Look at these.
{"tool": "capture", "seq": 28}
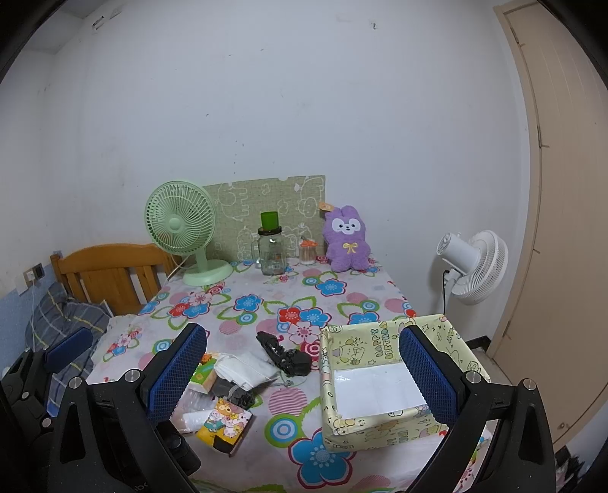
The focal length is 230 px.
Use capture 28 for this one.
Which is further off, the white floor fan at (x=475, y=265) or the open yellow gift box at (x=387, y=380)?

The white floor fan.

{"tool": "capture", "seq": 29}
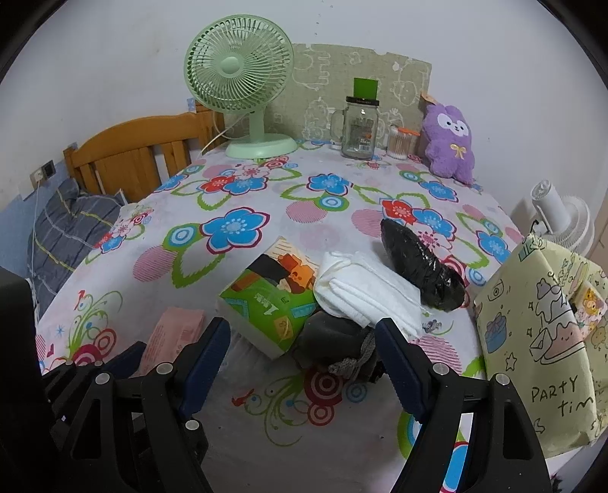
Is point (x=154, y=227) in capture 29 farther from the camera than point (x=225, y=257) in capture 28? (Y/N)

N.

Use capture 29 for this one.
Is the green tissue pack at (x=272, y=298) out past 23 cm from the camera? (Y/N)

N.

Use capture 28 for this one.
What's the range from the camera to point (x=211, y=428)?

About 22.1 cm.

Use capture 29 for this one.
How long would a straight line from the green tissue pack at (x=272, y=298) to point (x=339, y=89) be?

About 58.4 cm.

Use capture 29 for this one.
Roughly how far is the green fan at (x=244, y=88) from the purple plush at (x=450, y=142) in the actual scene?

About 45.3 cm.

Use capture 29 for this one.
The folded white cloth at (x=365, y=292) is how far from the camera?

About 13.0 cm.

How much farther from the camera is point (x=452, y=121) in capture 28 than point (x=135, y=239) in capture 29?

39.3 cm.

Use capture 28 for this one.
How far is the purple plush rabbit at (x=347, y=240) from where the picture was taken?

About 69.6 cm.

